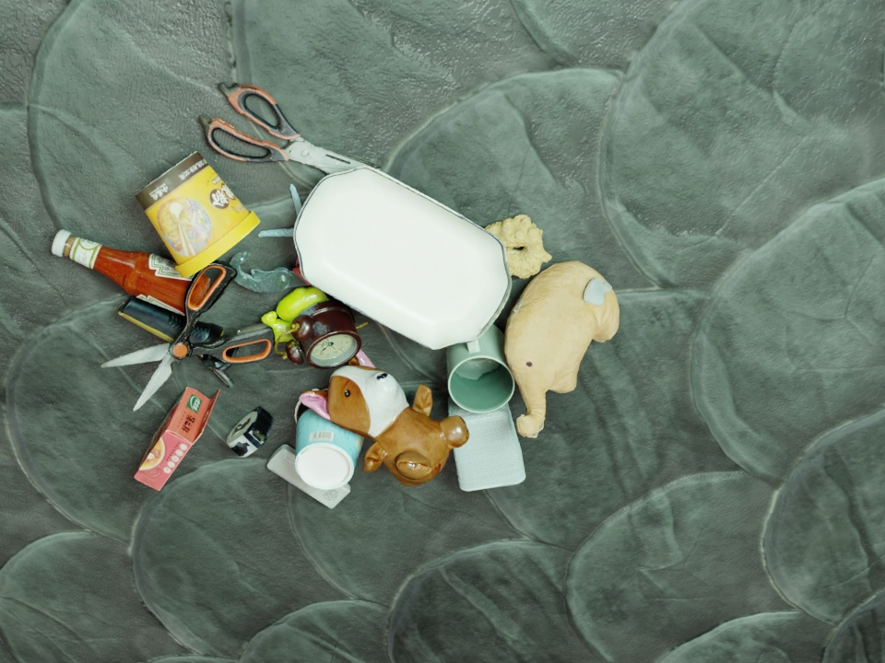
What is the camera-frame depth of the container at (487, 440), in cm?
115.6
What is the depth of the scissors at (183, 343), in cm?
108.6
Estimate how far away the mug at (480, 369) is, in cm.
108.0
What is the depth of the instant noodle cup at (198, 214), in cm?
102.3
